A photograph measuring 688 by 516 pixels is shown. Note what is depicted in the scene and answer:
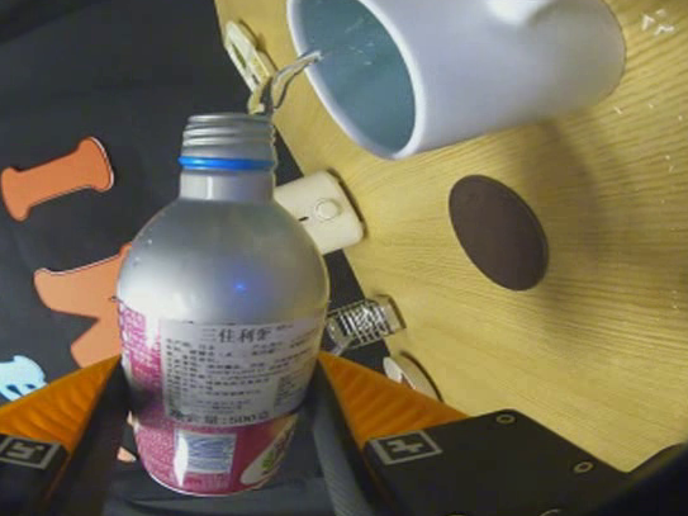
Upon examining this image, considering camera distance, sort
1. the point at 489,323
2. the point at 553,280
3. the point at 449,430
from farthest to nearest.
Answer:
the point at 489,323, the point at 553,280, the point at 449,430

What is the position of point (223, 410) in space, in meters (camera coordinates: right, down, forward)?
(-0.031, 0.051, 0.110)

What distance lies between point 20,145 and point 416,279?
3.278ft

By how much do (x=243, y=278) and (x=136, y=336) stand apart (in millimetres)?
38

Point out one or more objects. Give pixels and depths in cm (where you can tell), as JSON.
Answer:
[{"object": "round dark brown coaster", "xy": [498, 232], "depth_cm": 29.5}, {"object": "cream block", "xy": [322, 211], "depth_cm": 59.3}, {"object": "silver metal bottle", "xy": [222, 285], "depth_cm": 9.9}, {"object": "wooden table", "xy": [650, 312]}, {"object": "string", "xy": [256, 64]}, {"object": "white cup", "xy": [459, 50]}]

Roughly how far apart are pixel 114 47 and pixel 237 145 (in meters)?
1.03

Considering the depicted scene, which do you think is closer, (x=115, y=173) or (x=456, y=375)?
(x=456, y=375)

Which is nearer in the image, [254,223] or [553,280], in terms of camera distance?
[254,223]

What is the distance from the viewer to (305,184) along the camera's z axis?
606 millimetres

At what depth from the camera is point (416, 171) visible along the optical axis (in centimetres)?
36.8

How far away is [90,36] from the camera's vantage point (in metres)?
0.77

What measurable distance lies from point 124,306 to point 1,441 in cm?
5.6

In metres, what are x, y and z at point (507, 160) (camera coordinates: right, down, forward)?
(0.107, -0.064, 0.241)

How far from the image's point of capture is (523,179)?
0.24 metres

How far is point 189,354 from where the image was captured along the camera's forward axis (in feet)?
0.33

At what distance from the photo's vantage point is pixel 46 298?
2.731 feet

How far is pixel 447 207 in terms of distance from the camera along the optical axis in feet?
1.14

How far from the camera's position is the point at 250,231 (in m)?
0.11
